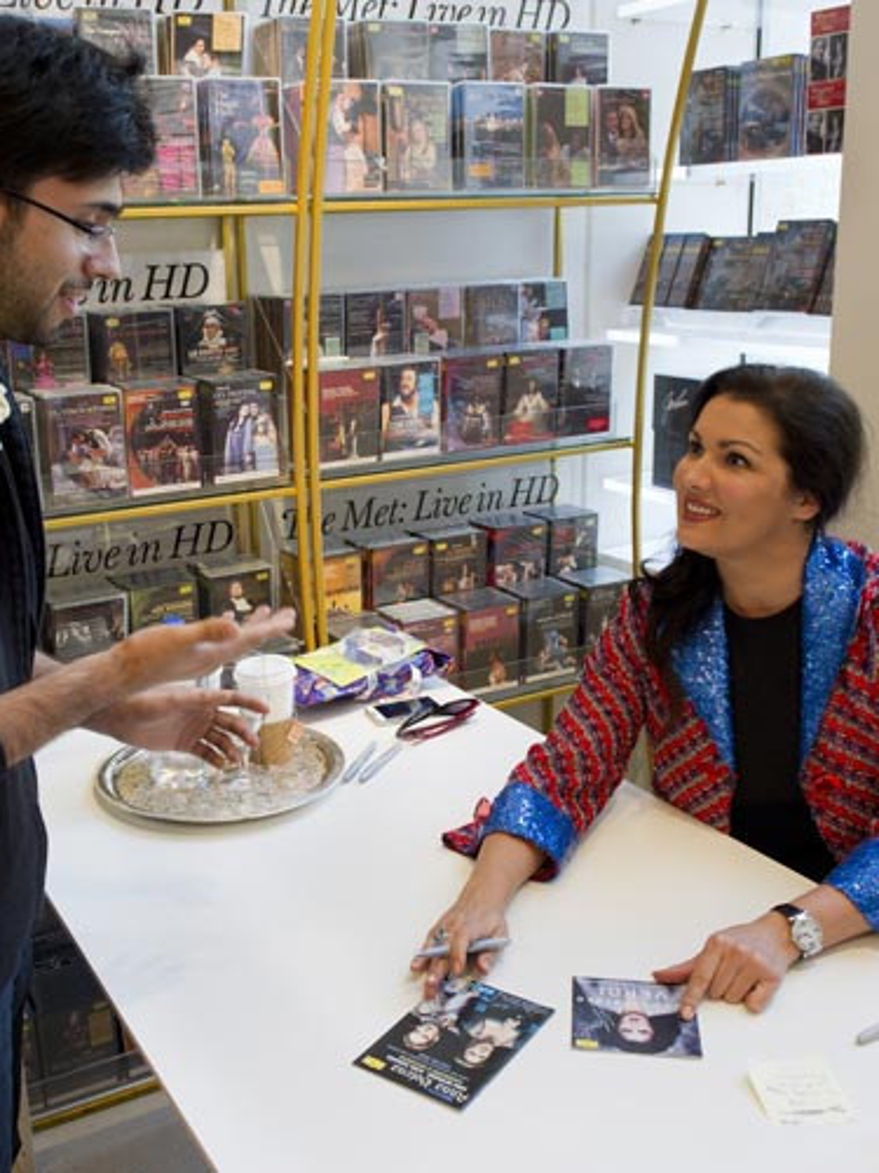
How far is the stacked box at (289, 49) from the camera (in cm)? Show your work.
Edge pixels: (250, 49), (345, 49)
Real size ~ 20.1 cm
Apparent size = 345 - 250 = 95 px
Focal length ~ 1260 px
Distance from the camera = focal length * real size / apparent size = 1260 * 20.1 / 95 = 266.6 cm
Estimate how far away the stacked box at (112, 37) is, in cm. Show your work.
Edge pixels: (73, 24), (155, 24)
Real size ~ 16.2 cm
Apparent size = 155 - 73 = 82 px
Distance from the camera = focal length * real size / apparent size = 1260 * 16.2 / 82 = 248.9 cm
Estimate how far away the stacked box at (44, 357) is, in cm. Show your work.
Edge pixels: (5, 360), (89, 347)
Real size ~ 17.1 cm
Apparent size = sqrt((89 - 5)**2 + (360 - 347)**2) = 85 px
Distance from the camera = focal length * real size / apparent size = 1260 * 17.1 / 85 = 253.5 cm
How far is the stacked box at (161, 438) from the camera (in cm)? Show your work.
Edge pixels: (161, 381), (161, 491)
Real size ~ 22.7 cm
Apparent size = 491 - 381 = 110 px
Distance from the camera = focal length * real size / apparent size = 1260 * 22.7 / 110 = 260.0 cm
